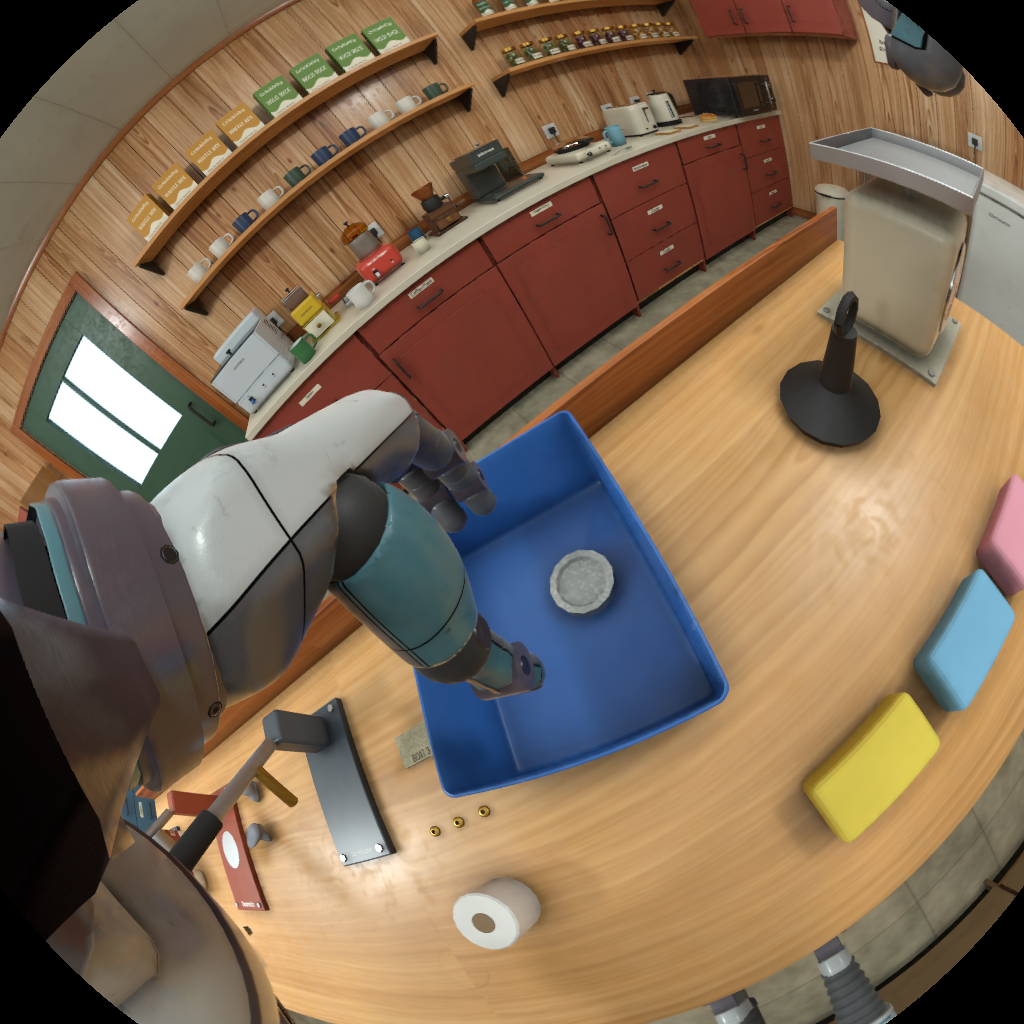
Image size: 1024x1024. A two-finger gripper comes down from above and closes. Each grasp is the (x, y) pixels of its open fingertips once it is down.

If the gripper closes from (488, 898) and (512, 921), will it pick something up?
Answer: No

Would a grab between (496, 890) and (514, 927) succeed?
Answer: No

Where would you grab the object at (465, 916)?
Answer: [[469, 880], [533, 938]]

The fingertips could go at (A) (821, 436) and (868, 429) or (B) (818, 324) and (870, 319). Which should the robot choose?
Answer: B

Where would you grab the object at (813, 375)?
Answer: [[824, 318], [860, 330]]

